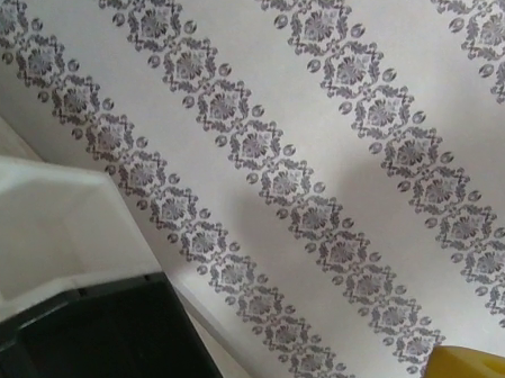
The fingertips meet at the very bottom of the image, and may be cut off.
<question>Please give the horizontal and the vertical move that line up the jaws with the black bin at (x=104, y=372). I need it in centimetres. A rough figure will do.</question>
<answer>Left: 9 cm, down: 24 cm.</answer>
